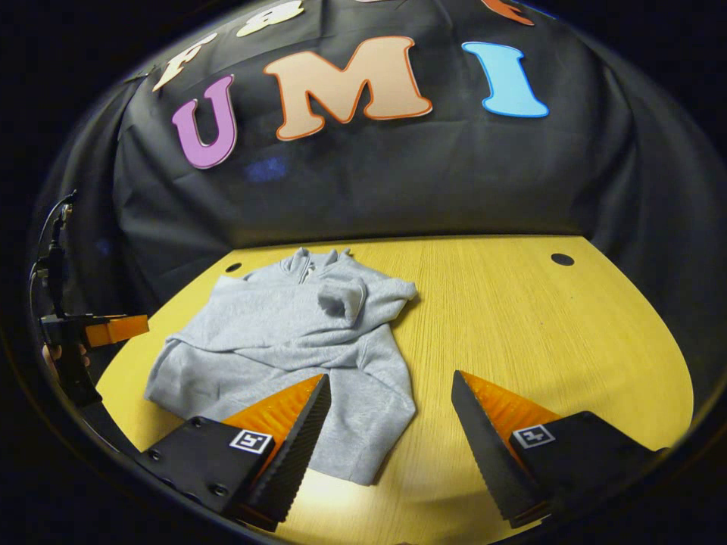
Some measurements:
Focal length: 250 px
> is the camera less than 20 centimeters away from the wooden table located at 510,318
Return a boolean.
False
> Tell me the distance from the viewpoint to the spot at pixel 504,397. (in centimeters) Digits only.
9.5
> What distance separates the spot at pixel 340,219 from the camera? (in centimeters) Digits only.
61.7
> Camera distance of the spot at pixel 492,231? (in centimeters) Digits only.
53.7
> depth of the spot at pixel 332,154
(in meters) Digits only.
0.514
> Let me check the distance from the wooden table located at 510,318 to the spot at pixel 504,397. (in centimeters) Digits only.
24.3
